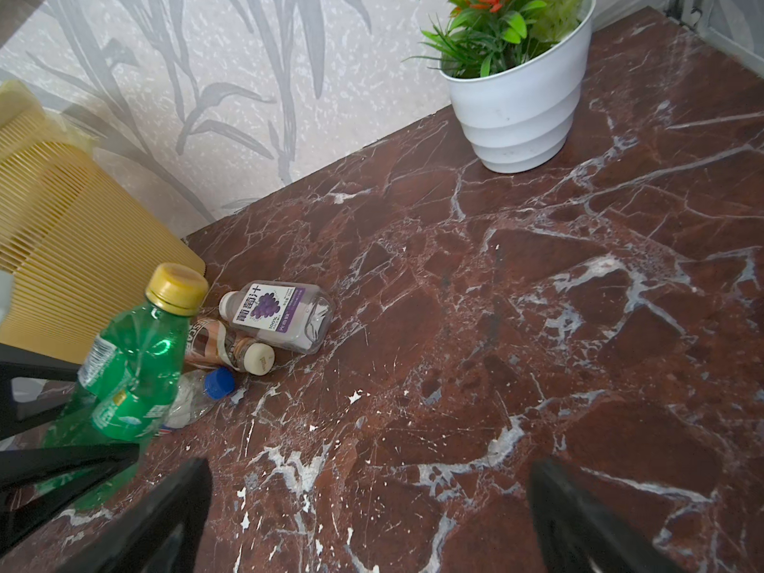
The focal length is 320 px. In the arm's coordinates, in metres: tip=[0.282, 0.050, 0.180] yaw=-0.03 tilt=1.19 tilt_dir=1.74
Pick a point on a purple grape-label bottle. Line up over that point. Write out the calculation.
Purple grape-label bottle: pixel (280, 313)
Where the gripper would land: (480, 522)
Gap right in the picture: about -0.166 m
Gap up in the picture: about 0.184 m
Picture right, in the arm's axes = (cos(yaw), sin(yaw)) = (cos(-0.03), sin(-0.03)) = (1.000, -0.030)
Picture up, in the arm's axes = (-sin(yaw), cos(yaw)) = (0.030, 1.000)
Move = gap right * picture right + gap up * picture up = -0.166 * (1.000, -0.030) + 0.184 * (0.030, 1.000) = (-0.160, 0.189) m
Target = tip + move = (0.282, 0.050) + (-0.160, 0.189) = (0.122, 0.239) m
Distance to move = sqrt((-0.160)^2 + 0.189^2) = 0.248 m
Lined up before the move (within 0.02 m)? 0.248 >= 0.02, so no
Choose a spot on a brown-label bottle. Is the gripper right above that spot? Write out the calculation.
Brown-label bottle: pixel (215, 342)
Where the gripper would land: (480, 522)
Gap right in the picture: about -0.252 m
Gap up in the picture: about 0.172 m
Picture right, in the arm's axes = (cos(yaw), sin(yaw)) = (cos(-0.03), sin(-0.03)) = (1.000, -0.030)
Picture up, in the arm's axes = (-sin(yaw), cos(yaw)) = (0.030, 1.000)
Move = gap right * picture right + gap up * picture up = -0.252 * (1.000, -0.030) + 0.172 * (0.030, 1.000) = (-0.247, 0.180) m
Target = tip + move = (0.282, 0.050) + (-0.247, 0.180) = (0.035, 0.230) m
Distance to move = sqrt((-0.247)^2 + 0.180^2) = 0.306 m
Lined up (within 0.02 m)? 0.306 >= 0.02, so no
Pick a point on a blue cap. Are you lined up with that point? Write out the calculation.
Blue cap: pixel (220, 383)
Where the gripper would land: (480, 522)
Gap right in the picture: about -0.252 m
Gap up in the picture: about 0.131 m
Picture right, in the arm's axes = (cos(yaw), sin(yaw)) = (cos(-0.03), sin(-0.03)) = (1.000, -0.030)
Picture up, in the arm's axes = (-sin(yaw), cos(yaw)) = (0.030, 1.000)
Move = gap right * picture right + gap up * picture up = -0.252 * (1.000, -0.030) + 0.131 * (0.030, 1.000) = (-0.248, 0.139) m
Target = tip + move = (0.282, 0.050) + (-0.248, 0.139) = (0.034, 0.189) m
Distance to move = sqrt((-0.248)^2 + 0.139^2) = 0.284 m
Lined up (within 0.02 m)? 0.284 >= 0.02, so no
